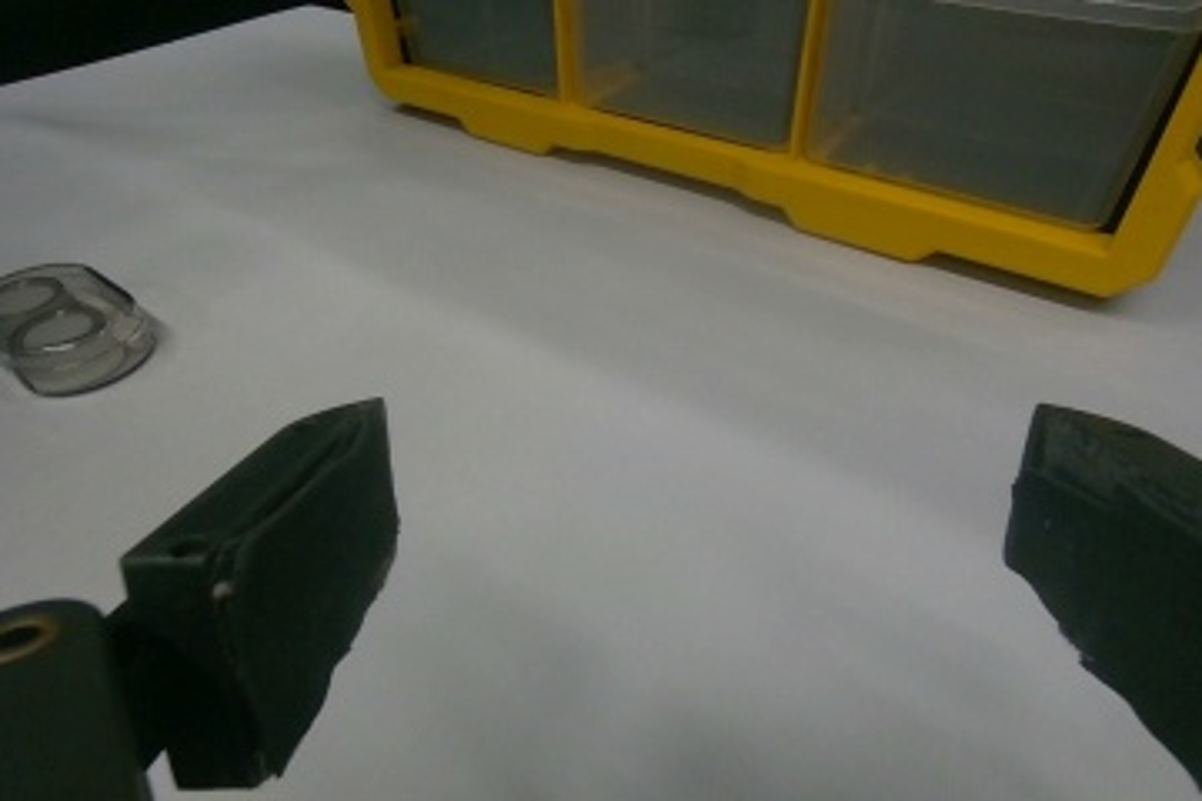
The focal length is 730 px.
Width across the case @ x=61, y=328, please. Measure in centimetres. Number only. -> 4.2
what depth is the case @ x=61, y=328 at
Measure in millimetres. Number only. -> 233
